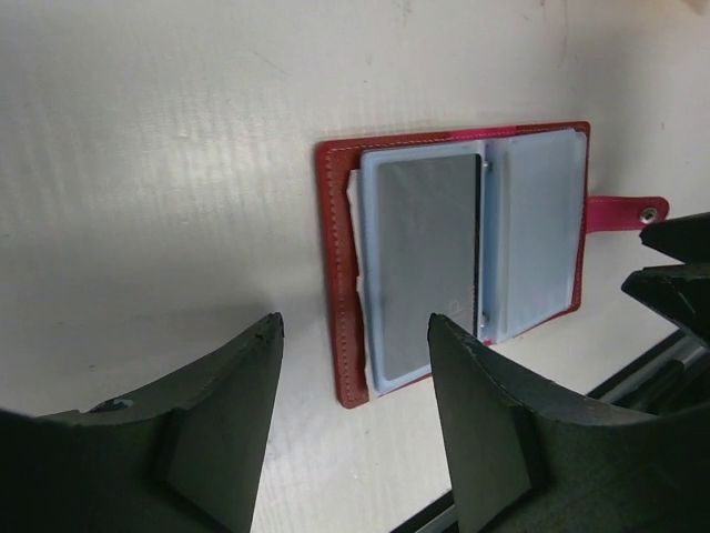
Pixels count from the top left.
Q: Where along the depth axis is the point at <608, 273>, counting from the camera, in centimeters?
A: 27.3 centimeters
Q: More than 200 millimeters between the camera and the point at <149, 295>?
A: nope
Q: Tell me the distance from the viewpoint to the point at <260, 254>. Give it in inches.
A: 5.6 inches
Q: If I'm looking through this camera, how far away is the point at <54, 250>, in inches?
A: 4.3 inches
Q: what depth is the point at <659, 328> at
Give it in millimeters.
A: 338 millimeters
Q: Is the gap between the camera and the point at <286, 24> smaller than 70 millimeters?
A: nope
